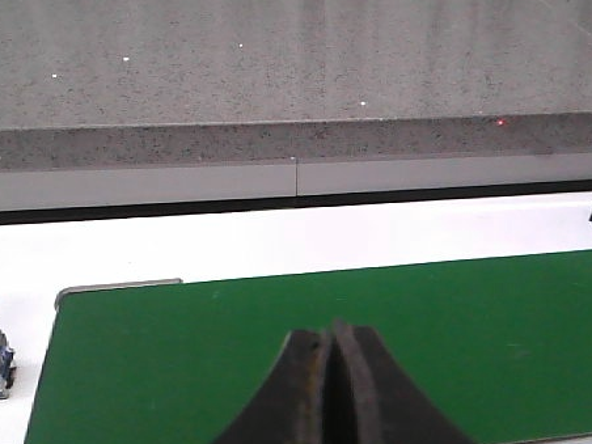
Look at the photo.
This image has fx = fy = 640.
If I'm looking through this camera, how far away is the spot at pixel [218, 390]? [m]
Its depth is about 0.359 m.
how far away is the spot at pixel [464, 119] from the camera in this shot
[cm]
58.9 cm.
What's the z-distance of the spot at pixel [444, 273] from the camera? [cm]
Estimated at 44.1 cm.
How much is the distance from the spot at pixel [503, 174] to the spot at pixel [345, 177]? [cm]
Roughly 16.5 cm.
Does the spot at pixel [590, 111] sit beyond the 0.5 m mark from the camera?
yes
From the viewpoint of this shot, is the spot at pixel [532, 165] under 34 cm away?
no
